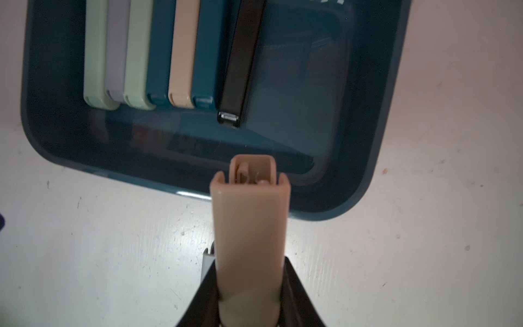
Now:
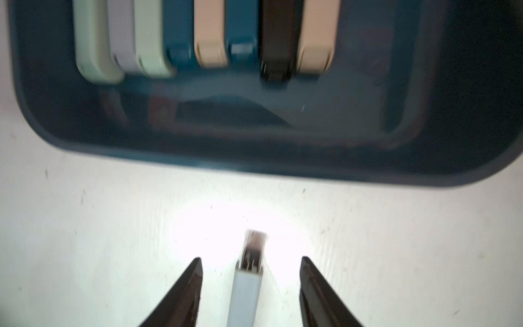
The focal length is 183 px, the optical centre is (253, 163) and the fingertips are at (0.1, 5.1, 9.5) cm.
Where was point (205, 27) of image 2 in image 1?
[176, 85]
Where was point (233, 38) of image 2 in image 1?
[196, 95]
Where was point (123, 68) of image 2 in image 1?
[114, 102]
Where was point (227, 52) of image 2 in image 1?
[192, 101]
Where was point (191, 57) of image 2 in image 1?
[166, 100]
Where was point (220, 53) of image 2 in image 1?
[187, 99]
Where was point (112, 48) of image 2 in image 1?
[106, 86]
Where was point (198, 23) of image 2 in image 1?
[172, 80]
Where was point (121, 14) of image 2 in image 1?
[114, 64]
